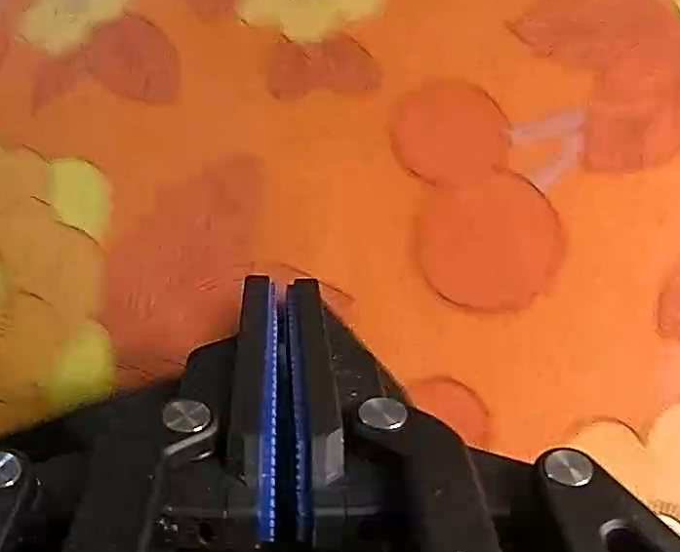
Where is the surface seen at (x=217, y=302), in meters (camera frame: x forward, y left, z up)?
(0.203, 0.041, -0.010)

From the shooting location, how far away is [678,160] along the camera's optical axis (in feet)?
0.64

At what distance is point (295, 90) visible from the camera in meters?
0.22

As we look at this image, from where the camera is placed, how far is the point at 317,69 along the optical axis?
224 mm

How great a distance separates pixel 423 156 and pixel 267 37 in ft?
0.28

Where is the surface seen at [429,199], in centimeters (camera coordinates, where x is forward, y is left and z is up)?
(20.3, -3.1, 2.5)

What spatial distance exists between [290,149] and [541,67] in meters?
0.10

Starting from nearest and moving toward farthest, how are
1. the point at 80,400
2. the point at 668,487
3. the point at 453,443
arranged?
the point at 453,443
the point at 668,487
the point at 80,400

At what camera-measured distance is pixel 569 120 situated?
204mm

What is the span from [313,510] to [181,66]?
211 millimetres

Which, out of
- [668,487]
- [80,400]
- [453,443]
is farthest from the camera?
[80,400]

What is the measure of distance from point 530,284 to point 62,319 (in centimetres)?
16.6

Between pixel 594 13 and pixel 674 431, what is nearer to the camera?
pixel 674 431

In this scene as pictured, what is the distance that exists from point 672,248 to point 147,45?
0.752ft

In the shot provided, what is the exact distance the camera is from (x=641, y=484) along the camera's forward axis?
169mm

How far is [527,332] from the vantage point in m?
0.19

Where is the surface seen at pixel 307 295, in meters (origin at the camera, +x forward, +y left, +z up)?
(0.112, 0.006, -0.004)

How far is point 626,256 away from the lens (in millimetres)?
188

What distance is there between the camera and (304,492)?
7.5cm

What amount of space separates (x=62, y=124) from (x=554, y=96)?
204 millimetres

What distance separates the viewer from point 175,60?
0.775 feet

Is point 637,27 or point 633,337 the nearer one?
point 633,337

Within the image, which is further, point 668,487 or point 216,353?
point 668,487
